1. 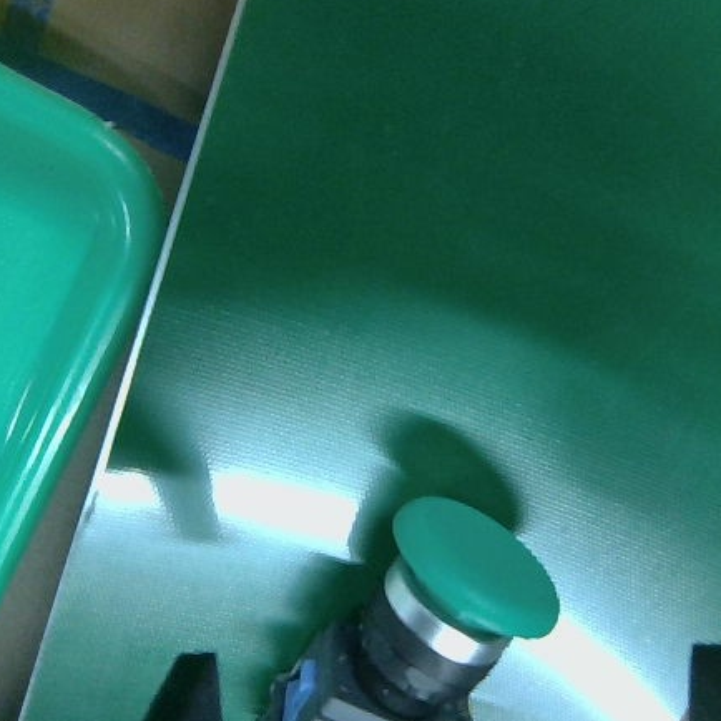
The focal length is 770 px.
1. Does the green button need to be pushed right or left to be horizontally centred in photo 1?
left
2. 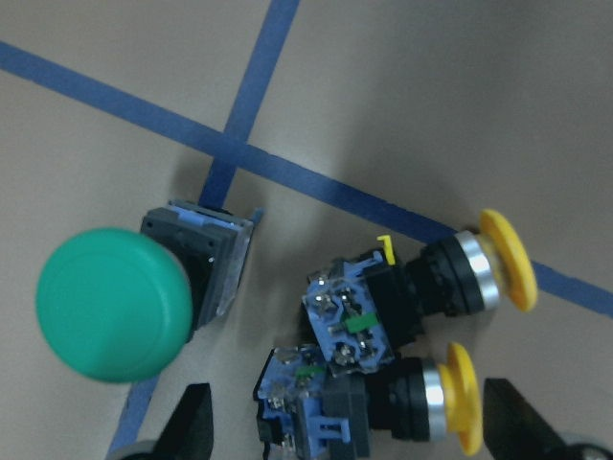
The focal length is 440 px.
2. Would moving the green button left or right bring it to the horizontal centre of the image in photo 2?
right
